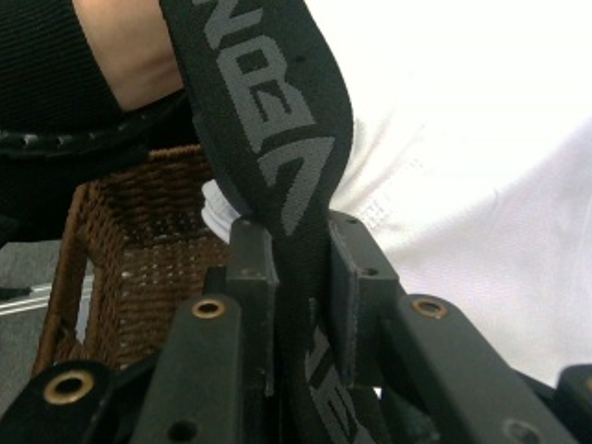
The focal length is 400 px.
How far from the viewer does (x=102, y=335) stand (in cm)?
30.2

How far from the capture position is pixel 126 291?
0.39 metres

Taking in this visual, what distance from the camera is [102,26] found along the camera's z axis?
0.15 meters

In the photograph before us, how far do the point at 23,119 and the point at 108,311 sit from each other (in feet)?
0.71

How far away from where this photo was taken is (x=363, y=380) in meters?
0.07

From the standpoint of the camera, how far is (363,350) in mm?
75

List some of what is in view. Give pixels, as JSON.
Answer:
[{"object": "white cloth", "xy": [515, 185]}, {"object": "black band", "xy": [272, 111]}]

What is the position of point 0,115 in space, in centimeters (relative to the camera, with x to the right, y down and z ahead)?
(-11.7, -4.2, 14.8)

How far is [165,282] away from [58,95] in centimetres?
27.1

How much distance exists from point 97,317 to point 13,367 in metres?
1.01

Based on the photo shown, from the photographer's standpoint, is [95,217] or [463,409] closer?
[463,409]

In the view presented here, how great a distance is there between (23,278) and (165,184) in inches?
45.40

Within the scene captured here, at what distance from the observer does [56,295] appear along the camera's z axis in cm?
24.8

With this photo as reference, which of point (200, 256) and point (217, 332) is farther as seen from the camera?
point (200, 256)

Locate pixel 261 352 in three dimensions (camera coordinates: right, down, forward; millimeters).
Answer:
(-6, 23, 72)

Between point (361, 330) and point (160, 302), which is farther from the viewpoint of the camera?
point (160, 302)

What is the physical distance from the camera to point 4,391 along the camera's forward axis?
97.6 cm

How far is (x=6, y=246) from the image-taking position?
132.7 cm
